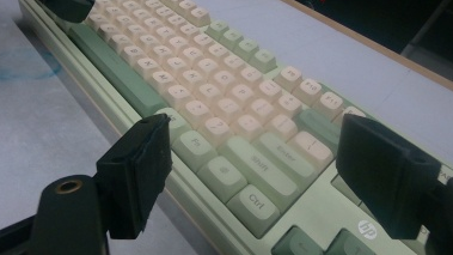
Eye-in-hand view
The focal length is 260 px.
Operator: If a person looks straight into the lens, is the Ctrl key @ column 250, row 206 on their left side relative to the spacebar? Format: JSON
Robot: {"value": "yes"}
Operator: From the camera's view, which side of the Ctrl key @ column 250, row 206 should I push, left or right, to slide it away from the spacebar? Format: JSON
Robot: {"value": "left"}
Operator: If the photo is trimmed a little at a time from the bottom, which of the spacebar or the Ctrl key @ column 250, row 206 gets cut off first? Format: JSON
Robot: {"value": "the Ctrl key"}
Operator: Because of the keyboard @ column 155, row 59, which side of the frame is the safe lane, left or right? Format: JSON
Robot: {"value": "right"}
